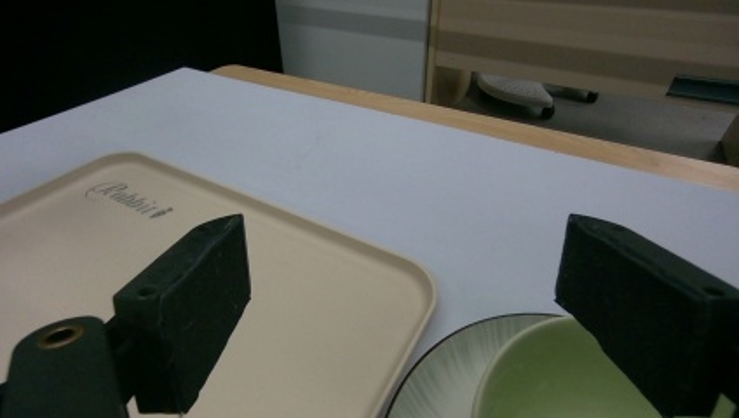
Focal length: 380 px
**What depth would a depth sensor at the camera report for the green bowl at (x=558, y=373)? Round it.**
17 cm

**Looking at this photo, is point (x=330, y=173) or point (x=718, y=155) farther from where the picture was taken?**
Point (x=718, y=155)

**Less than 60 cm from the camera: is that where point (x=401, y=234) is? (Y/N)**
Y

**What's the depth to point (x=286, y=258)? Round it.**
29 cm

